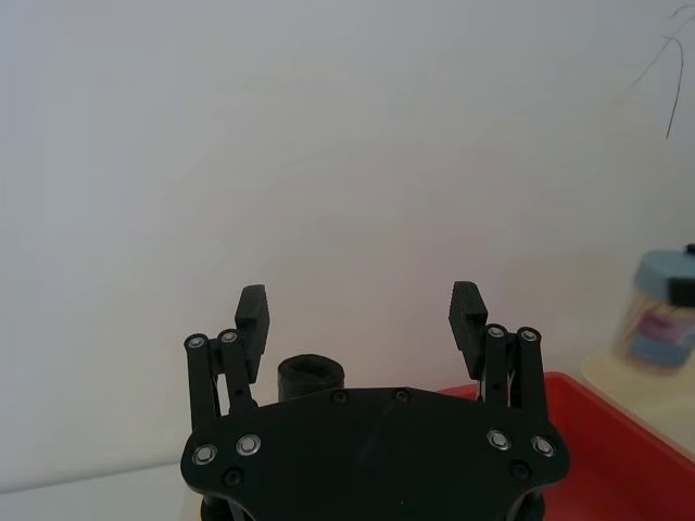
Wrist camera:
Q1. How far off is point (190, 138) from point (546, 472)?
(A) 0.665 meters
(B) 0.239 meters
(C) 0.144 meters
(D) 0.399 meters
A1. D

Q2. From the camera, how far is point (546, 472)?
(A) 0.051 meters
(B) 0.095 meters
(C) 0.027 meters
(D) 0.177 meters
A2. B

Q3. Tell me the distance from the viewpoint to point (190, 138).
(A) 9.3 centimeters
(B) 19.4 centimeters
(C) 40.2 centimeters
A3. C

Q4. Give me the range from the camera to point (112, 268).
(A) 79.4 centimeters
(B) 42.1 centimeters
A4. B

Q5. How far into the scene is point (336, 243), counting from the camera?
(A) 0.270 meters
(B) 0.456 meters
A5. B

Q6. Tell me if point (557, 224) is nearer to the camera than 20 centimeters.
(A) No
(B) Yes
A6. A

